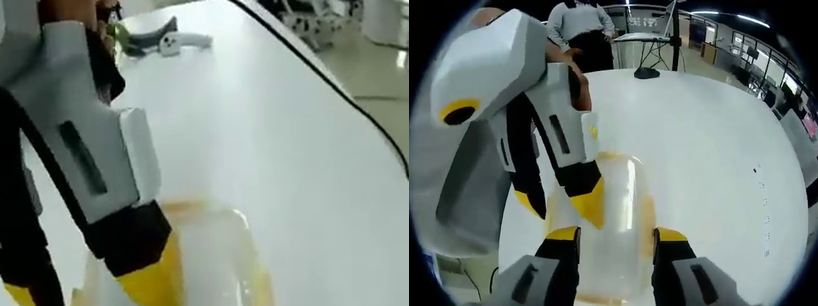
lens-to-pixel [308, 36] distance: 109.0 inches
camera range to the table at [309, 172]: 10.8 inches
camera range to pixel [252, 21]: 32.8 inches
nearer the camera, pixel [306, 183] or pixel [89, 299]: pixel [89, 299]
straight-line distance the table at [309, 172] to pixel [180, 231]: 5.9 inches
